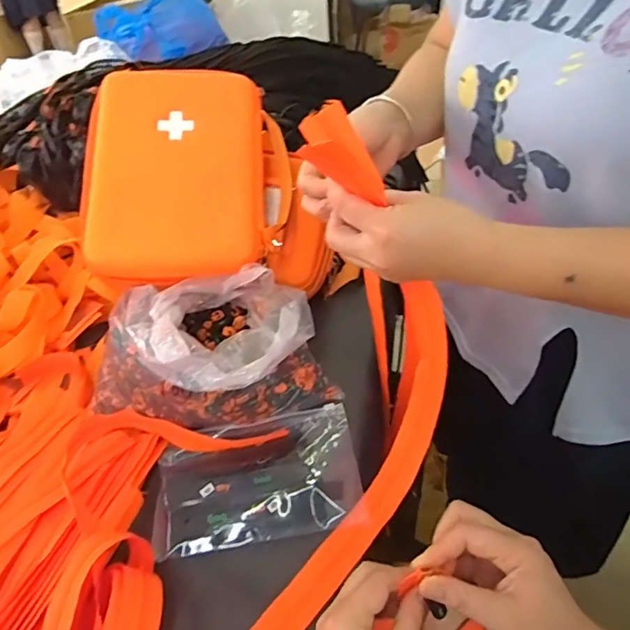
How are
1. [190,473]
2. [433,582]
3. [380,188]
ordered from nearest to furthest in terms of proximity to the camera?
[433,582], [380,188], [190,473]

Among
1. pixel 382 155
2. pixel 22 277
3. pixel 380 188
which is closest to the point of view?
pixel 380 188

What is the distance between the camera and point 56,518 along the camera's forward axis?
47.0 cm

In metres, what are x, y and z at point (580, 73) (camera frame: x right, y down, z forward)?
(0.188, -0.171, 0.361)

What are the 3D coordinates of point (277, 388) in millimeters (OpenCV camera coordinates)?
(-39, 75, 521)

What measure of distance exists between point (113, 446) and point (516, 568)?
1.280ft

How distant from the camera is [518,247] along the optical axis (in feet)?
1.115

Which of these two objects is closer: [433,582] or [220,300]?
[433,582]

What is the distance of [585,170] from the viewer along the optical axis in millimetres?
374

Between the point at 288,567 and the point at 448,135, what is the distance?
17.10 inches

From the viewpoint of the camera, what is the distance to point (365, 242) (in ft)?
1.208

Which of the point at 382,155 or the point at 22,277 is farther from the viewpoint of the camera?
the point at 22,277

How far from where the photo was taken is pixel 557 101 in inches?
14.81

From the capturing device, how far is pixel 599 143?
357 millimetres

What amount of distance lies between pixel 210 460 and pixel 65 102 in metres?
0.571

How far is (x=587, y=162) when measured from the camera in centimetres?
36.7

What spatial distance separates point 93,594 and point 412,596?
258 mm

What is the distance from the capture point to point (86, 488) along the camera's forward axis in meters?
0.484

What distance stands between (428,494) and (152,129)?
0.807m

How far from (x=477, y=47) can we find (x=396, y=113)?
3.43 inches

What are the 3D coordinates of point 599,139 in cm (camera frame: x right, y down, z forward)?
(19.8, -12.3, 35.6)

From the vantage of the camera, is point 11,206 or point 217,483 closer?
point 217,483

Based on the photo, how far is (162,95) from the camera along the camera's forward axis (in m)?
0.588
